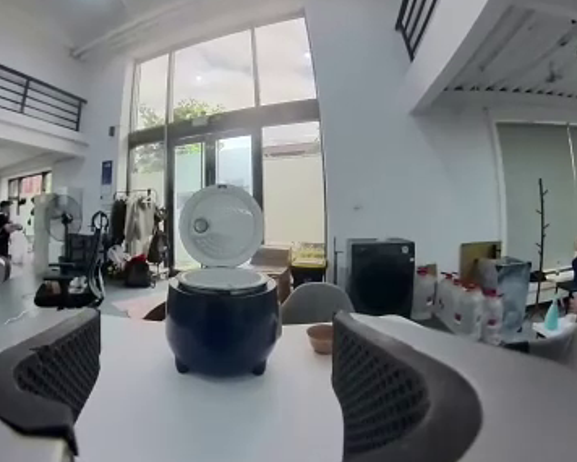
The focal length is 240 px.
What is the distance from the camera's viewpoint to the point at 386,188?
3.668m

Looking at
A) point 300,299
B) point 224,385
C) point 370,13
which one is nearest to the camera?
point 224,385

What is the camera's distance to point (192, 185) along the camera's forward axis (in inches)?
171.74

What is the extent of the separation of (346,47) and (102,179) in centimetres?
550.5

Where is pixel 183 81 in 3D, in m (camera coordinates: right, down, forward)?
(-2.053, -3.174, 4.274)

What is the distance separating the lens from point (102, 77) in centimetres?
413.5

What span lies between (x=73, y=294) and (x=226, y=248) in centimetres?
193.9

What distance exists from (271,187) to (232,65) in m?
2.605

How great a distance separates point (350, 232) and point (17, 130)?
6.192 m

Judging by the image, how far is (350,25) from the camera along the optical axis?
3.553 metres

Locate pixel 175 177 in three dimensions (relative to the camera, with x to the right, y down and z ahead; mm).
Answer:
(-2184, -1043, 4404)

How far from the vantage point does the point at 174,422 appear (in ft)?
1.300

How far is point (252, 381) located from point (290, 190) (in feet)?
12.188

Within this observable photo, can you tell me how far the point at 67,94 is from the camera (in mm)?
3676

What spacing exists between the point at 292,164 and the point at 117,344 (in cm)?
385.0

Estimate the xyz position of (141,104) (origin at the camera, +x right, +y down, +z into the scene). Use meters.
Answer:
(-3.212, -2.904, 4.433)

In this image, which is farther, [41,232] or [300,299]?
[41,232]

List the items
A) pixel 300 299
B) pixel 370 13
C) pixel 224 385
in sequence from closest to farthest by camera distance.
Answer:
1. pixel 224 385
2. pixel 300 299
3. pixel 370 13

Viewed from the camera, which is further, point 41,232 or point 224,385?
point 41,232

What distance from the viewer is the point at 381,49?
11.567ft

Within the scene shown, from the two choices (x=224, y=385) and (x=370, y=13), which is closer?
(x=224, y=385)

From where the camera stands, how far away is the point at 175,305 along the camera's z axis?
21.64 inches

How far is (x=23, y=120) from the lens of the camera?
2.526 meters
